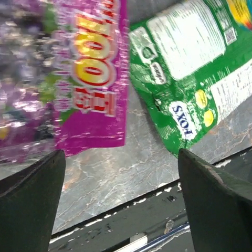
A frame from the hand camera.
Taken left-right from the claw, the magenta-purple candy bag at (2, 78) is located 6.6 centimetres left.
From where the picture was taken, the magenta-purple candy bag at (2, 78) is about 12.6 centimetres away.
